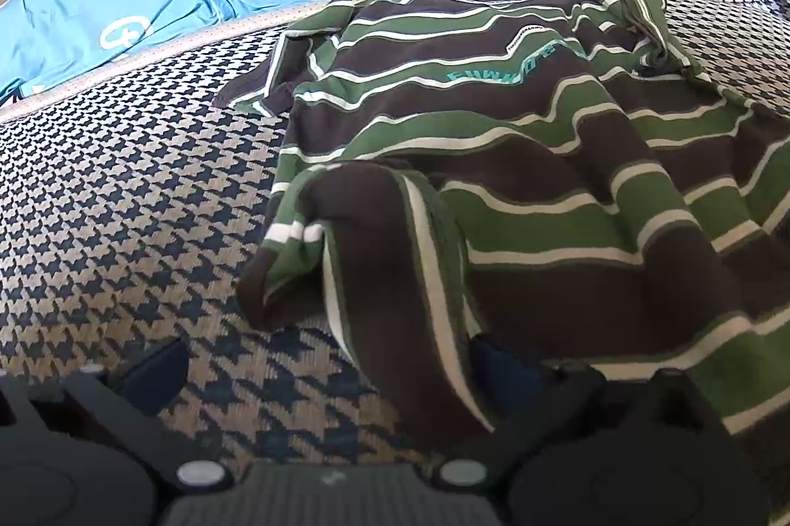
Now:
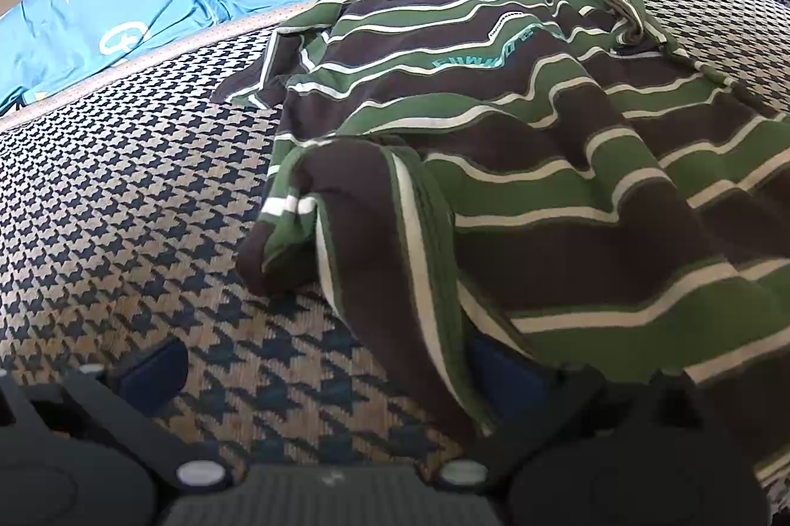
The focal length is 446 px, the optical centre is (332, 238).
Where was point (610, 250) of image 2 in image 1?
[633, 297]
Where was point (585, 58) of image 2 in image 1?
[606, 78]
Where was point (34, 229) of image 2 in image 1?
[25, 234]
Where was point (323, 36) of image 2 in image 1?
[332, 40]
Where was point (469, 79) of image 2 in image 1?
[487, 95]
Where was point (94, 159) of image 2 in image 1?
[89, 161]
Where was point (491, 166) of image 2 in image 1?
[511, 195]
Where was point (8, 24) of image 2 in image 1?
[8, 13]
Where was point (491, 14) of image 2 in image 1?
[510, 26]
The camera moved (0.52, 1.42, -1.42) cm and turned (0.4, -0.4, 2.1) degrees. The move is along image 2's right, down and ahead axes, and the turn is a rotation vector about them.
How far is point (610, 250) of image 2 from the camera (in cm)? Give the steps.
Same point in image 1: (633, 297)
Lens distortion: too large to triangulate
Depth ~ 15.4 cm
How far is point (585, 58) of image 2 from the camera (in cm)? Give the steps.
Same point in image 1: (606, 78)
Lens distortion: too large to triangulate
Depth ~ 26.5 cm
